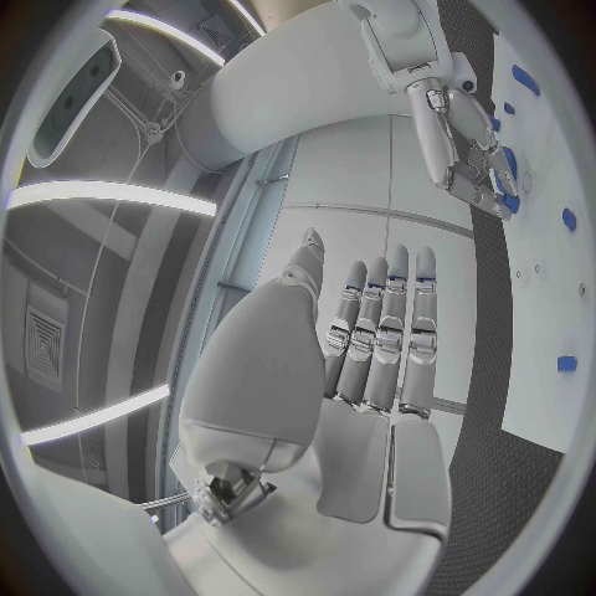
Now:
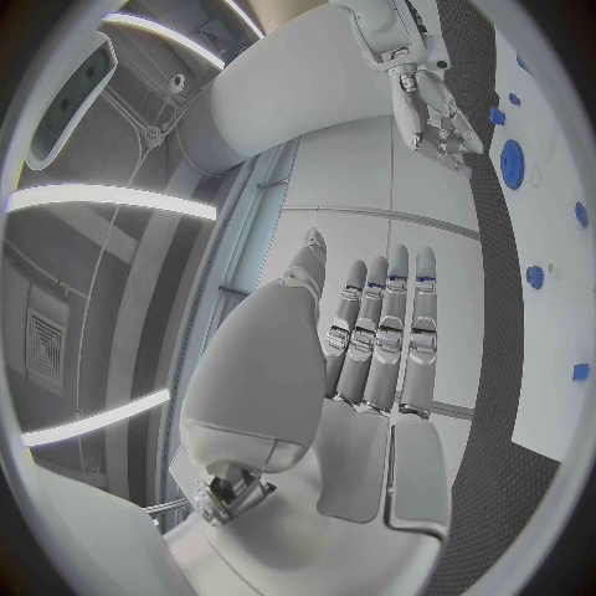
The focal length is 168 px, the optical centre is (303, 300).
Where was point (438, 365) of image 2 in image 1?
[437, 365]
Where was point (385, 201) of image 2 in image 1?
[384, 200]
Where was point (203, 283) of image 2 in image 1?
[202, 279]
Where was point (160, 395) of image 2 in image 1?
[160, 391]
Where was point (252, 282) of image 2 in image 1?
[252, 278]
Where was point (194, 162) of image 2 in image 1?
[193, 158]
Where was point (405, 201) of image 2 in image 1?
[403, 200]
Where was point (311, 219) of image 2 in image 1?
[310, 216]
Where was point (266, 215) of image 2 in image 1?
[265, 211]
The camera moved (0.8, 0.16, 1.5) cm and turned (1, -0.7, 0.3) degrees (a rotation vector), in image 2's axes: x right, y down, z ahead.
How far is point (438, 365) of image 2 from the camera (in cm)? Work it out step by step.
Match in image 1: (437, 365)
Lens distortion: too large to triangulate
Estimated depth: about 66.0 cm
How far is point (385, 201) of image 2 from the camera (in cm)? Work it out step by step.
Match in image 1: (384, 200)
Lens distortion: too large to triangulate
Estimated depth: about 91.9 cm
